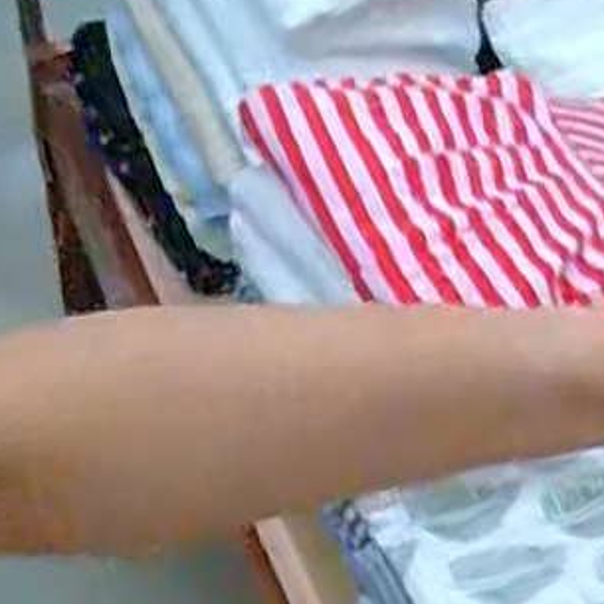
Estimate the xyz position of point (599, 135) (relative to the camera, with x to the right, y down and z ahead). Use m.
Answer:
(0.173, -0.097, 0.672)

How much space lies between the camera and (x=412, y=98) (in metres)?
0.644

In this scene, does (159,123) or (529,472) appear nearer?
(529,472)

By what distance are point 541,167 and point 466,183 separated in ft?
0.197

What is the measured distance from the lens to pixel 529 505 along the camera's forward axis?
0.596 m

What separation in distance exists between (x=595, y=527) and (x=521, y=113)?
235mm

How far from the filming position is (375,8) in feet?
2.495

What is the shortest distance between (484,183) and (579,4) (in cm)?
28.6

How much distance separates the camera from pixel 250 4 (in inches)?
31.39

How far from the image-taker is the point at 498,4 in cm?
83.0

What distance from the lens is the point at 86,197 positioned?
1.037 metres

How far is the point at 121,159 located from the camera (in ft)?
3.154

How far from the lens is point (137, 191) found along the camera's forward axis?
3.214ft

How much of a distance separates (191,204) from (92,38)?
0.233 m

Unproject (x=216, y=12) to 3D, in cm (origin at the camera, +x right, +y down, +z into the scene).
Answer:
(-6.1, -20.5, 81.6)

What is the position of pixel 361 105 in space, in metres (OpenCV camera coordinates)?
(0.032, -0.107, 0.631)

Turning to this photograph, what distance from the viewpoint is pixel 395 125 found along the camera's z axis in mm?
612

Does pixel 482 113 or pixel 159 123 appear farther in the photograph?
pixel 159 123

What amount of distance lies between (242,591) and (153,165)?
421 millimetres

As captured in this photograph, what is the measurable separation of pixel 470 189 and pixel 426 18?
0.253 meters
